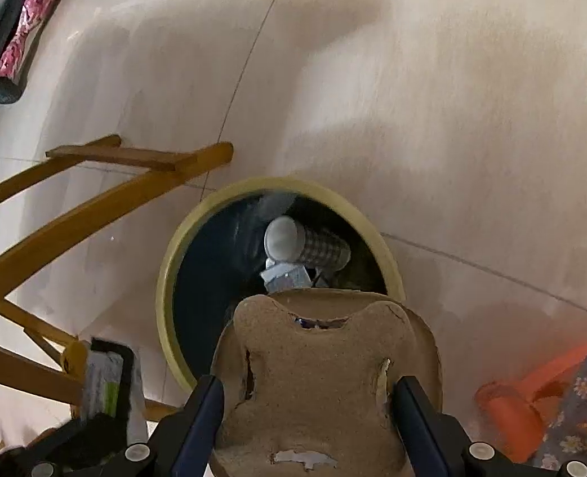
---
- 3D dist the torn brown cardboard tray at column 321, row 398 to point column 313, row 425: 0.4 inches
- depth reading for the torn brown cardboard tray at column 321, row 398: 4.1 inches
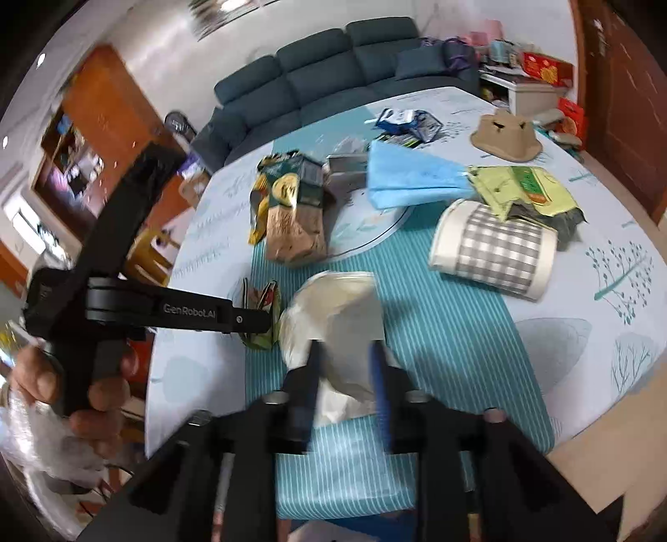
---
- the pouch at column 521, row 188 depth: 7.3 inches
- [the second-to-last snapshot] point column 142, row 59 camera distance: 30.3 inches
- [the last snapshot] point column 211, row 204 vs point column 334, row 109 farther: point column 334, row 109
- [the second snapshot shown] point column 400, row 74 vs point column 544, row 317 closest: point column 544, row 317
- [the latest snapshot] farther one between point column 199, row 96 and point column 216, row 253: point column 199, row 96
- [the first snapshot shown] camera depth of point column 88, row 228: 16.7 inches
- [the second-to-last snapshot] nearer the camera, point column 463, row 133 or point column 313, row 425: point column 313, row 425
